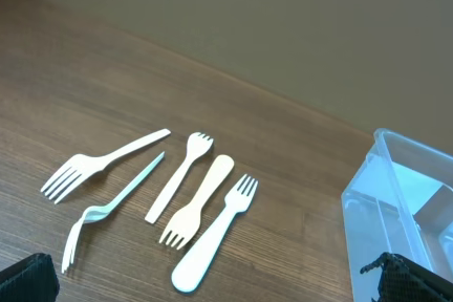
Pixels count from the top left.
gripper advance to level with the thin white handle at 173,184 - 229mm
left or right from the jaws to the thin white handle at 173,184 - Left
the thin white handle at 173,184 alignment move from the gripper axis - Left 48mm, down 114mm
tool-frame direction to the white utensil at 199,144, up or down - Down
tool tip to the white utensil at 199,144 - 319mm
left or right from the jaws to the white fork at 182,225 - Left
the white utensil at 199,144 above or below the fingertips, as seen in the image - Above
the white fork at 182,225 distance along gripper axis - 177mm
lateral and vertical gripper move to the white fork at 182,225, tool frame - Left 33mm, down 127mm
